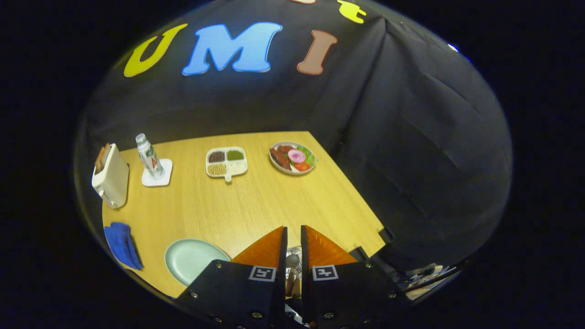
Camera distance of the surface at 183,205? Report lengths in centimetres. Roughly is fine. ~33 centimetres
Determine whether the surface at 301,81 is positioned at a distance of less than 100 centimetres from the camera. yes
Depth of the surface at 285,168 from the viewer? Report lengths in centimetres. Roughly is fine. ~57 centimetres
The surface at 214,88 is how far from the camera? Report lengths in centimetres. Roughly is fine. ~44 centimetres
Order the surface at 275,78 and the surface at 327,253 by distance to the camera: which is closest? the surface at 327,253
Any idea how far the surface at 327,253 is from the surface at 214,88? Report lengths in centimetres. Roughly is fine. ~67 centimetres
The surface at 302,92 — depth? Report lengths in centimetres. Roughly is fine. ~66 centimetres
